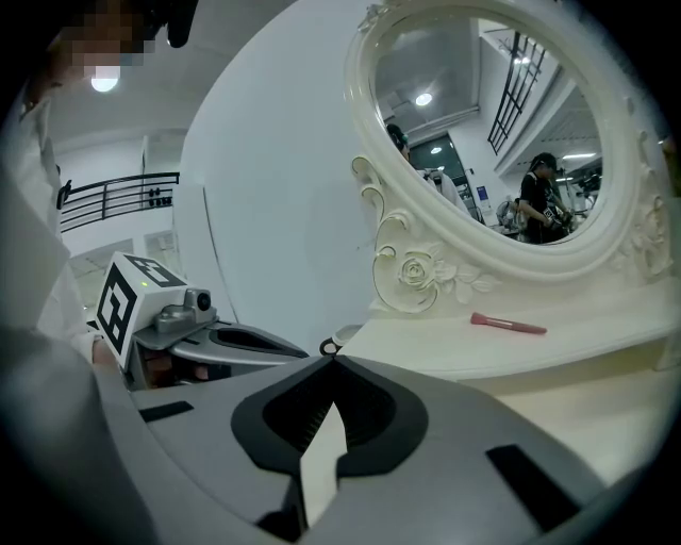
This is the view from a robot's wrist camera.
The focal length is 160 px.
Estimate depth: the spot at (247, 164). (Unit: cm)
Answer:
The depth is 57.3 centimeters.
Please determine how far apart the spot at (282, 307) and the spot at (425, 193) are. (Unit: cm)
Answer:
approx 58.0 centimeters
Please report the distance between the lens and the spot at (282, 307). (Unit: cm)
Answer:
That's 60.0 centimeters.
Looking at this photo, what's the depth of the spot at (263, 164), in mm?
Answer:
It's roughly 513 millimeters from the lens.
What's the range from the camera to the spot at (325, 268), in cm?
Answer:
43.9 centimeters or so.
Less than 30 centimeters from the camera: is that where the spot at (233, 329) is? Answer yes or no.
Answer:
yes
